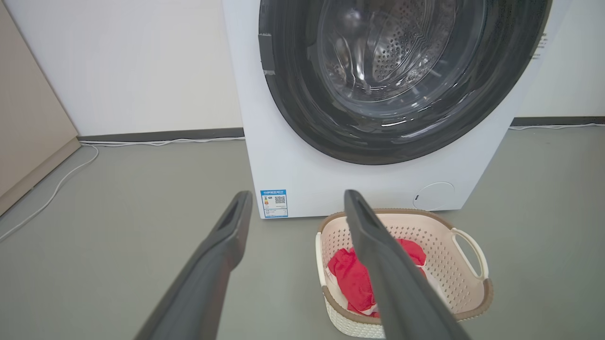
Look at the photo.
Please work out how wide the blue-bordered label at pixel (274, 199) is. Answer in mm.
71
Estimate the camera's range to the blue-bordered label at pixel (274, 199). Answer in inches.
26.5
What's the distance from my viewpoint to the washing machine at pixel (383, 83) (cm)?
49.6
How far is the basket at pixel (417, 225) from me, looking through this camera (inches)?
21.8
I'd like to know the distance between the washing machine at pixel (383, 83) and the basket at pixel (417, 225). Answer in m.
0.339
